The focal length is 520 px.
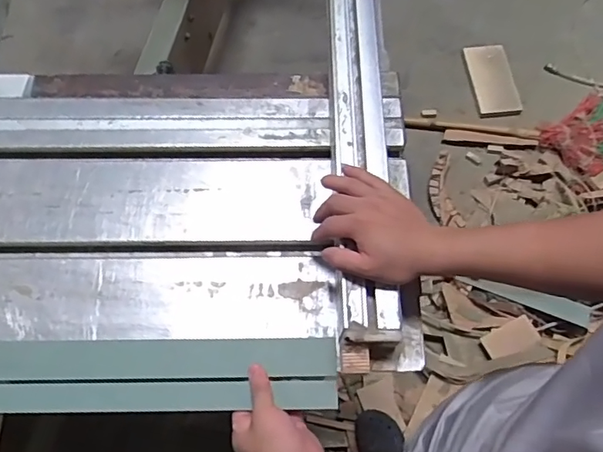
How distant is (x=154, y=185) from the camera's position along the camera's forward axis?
637 mm

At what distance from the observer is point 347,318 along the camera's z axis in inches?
20.46

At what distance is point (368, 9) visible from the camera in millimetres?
636

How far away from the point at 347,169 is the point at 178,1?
101.8 centimetres

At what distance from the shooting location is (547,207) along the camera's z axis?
145.9cm

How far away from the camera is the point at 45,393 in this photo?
0.537 m

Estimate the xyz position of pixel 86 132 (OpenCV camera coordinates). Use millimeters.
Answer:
(-277, -121, 670)

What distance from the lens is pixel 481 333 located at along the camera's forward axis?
4.495 ft

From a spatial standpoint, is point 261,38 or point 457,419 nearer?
point 457,419

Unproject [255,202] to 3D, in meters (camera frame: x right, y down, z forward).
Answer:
(-0.056, -0.029, 0.639)

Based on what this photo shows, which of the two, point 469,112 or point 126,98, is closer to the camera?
point 126,98

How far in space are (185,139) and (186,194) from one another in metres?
0.079

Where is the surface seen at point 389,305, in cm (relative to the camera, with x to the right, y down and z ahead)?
(9.0, 8.0, 52.7)

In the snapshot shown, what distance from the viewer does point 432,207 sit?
156.5 centimetres

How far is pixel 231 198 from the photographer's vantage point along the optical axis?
25.10 inches

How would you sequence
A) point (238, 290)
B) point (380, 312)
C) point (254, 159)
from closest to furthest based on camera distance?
point (380, 312), point (238, 290), point (254, 159)

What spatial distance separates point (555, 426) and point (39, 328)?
510mm

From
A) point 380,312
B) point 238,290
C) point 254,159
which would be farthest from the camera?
point 254,159

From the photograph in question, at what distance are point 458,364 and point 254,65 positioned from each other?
1.115 m

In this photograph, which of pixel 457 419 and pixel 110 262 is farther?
pixel 110 262

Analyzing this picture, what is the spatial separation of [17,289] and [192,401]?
0.240 meters

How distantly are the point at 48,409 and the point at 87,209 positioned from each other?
22.8 cm

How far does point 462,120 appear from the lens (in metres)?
1.654
